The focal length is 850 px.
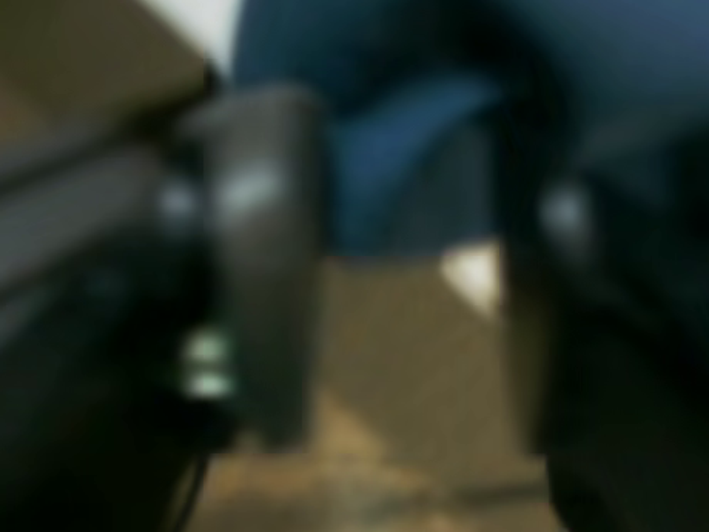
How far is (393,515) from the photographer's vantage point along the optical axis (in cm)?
102.9

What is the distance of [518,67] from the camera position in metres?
0.120

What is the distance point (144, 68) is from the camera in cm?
92.8

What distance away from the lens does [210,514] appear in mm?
1091

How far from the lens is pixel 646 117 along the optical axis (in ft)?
0.395

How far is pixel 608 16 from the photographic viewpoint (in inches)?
4.65

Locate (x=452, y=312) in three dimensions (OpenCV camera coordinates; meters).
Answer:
(0.107, 0.049, 0.911)

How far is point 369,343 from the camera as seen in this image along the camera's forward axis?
3.118 ft

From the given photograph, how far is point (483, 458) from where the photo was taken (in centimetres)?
97.1

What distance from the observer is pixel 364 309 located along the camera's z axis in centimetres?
93.6
